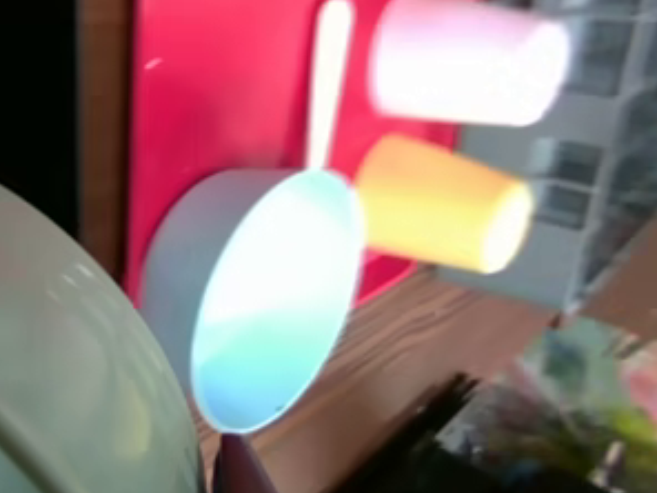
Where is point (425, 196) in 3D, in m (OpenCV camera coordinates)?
(0.051, -0.028, 0.416)

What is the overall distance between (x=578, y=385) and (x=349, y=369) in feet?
5.895

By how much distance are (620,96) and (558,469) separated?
0.296m

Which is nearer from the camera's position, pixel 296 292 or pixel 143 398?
pixel 143 398

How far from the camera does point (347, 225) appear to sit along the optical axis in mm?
343

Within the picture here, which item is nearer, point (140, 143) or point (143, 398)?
point (143, 398)

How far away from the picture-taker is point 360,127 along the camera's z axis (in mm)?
415

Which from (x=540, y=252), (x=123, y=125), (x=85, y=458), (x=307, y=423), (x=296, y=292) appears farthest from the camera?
(x=540, y=252)

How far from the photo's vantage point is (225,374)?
0.331 m

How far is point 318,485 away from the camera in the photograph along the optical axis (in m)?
0.527

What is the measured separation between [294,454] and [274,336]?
0.151 m

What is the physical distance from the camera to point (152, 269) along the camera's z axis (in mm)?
284

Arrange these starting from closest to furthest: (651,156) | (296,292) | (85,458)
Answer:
(85,458) → (296,292) → (651,156)

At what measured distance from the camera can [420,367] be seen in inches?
25.13

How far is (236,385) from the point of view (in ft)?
1.077

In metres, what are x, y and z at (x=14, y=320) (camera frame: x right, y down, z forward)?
(-0.031, 0.007, 0.067)

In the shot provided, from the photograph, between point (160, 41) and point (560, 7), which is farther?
point (560, 7)

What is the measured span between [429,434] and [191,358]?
407 mm

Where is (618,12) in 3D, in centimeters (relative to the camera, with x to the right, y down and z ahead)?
(18.3, -15.2, 49.3)

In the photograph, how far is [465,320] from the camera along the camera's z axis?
2.298ft

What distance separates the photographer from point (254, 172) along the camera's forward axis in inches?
11.74

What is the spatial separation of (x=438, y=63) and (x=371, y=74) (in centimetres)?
3.7
